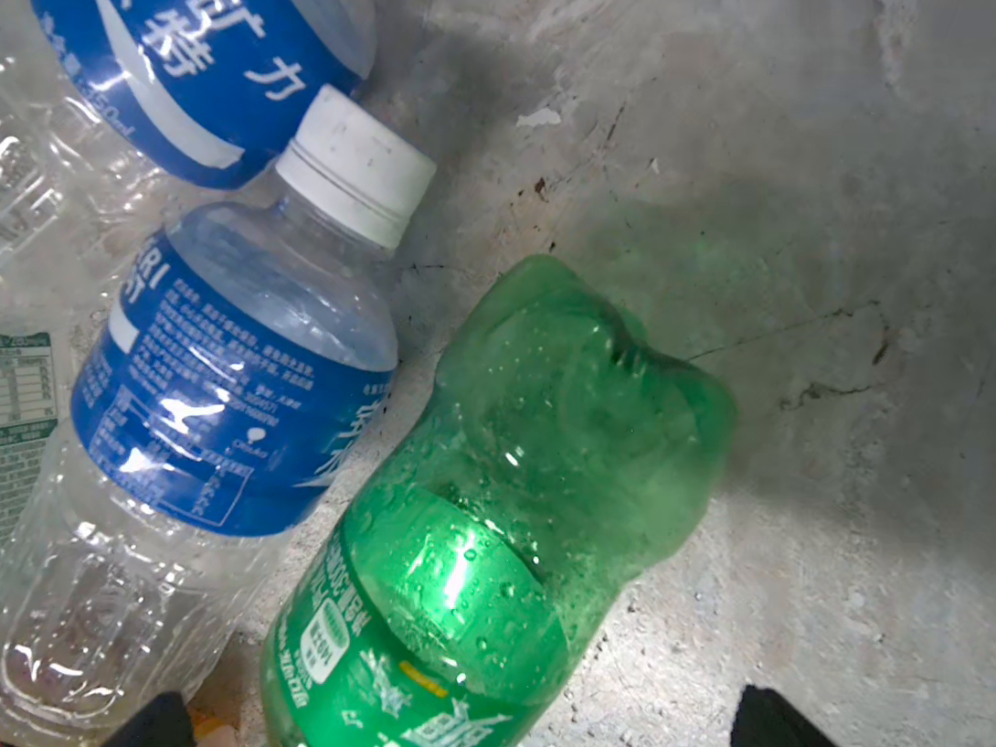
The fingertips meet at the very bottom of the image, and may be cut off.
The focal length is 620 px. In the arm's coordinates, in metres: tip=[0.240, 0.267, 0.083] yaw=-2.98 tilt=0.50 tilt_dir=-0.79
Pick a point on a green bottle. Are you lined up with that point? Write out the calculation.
Green bottle: at (498, 536)
Where the gripper would land: (484, 660)
Gap right in the image ≈ 0.003 m
Gap up in the image ≈ 0.022 m
Image right, in the arm's axes = (cos(yaw), sin(yaw)) = (cos(-2.98), sin(-2.98)) = (-0.987, -0.161)
Image up, in the arm's axes = (-sin(yaw), cos(yaw)) = (0.161, -0.987)
Move = gap right * image right + gap up * image up = 0.003 * (-0.987, -0.161) + 0.022 * (0.161, -0.987) = (0.001, -0.022) m
Goal = tip + move = (0.240, 0.267) + (0.001, -0.022) = (0.241, 0.245) m
Distance to move = sqrt(0.001^2 + (-0.022)^2) = 0.022 m
Lined up (within 0.02 m)? 0.022 >= 0.02, so no
